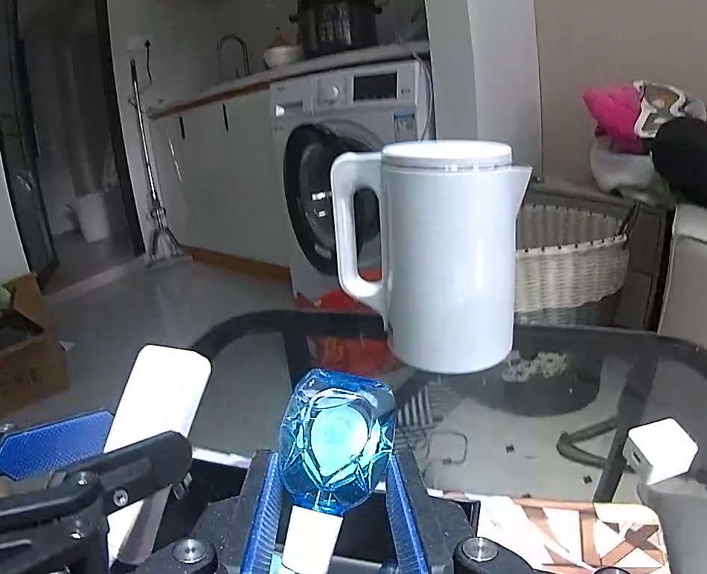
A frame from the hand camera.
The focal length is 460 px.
Which object, pixel (268, 198) or pixel (502, 503), has more distance to the camera? Pixel (268, 198) sits farther back.
Which object, pixel (138, 226) or pixel (206, 342), has more distance to the camera? Pixel (138, 226) sits farther back.
Which object, pixel (59, 500) or pixel (48, 78), has more distance to the camera? Pixel (48, 78) sits farther back.
Estimate, in the real 3D scene, the distance from pixel (48, 78) to pixel (138, 226). Around 152.5 cm.
How far off is pixel (268, 198) from pixel (59, 500)? Approximately 183.2 cm.
